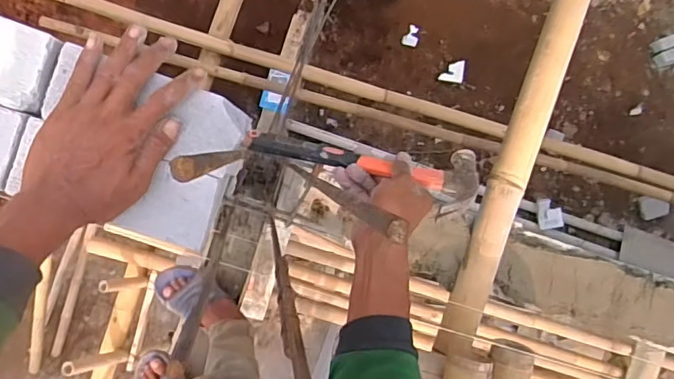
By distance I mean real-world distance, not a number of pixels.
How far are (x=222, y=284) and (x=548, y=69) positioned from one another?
87.8cm

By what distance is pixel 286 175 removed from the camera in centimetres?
136.9

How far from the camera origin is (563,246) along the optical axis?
3.382ft

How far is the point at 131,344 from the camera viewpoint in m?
2.372

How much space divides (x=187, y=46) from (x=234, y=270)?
4.790 feet

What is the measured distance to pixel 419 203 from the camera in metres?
0.572

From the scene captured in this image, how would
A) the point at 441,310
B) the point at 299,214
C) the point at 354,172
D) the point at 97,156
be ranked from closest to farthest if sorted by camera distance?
the point at 97,156 → the point at 354,172 → the point at 441,310 → the point at 299,214

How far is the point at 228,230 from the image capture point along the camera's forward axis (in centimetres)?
137.4

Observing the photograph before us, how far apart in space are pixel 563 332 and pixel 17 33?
8.983ft

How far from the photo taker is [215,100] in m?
0.506

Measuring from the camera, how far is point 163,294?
4.304 ft

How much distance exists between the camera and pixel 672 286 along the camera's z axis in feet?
3.476

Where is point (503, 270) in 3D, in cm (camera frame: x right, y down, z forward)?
(30.6, 14.9, 99.1)

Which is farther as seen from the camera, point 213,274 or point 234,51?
point 234,51

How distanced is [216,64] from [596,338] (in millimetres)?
2188

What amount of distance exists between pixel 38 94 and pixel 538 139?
77.0cm

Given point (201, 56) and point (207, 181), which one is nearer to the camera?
point (207, 181)

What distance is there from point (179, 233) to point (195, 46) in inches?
83.64

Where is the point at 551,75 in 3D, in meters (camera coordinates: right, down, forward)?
(0.372, -0.198, 0.935)

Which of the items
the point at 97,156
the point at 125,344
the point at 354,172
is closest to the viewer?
the point at 97,156

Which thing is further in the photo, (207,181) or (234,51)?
(234,51)

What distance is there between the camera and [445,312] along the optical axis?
38.69 inches

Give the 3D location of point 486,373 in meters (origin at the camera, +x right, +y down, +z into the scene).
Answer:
(0.225, 0.278, 0.814)
